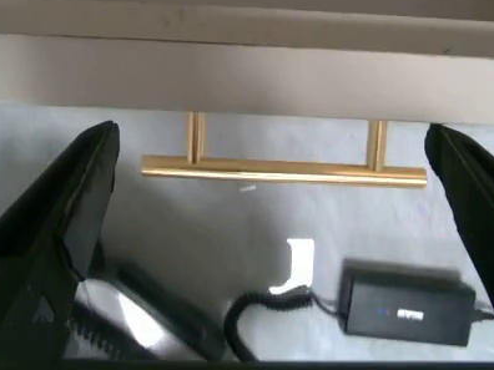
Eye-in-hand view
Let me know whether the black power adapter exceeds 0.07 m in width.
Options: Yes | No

Yes

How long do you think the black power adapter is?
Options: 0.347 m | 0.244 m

0.244 m

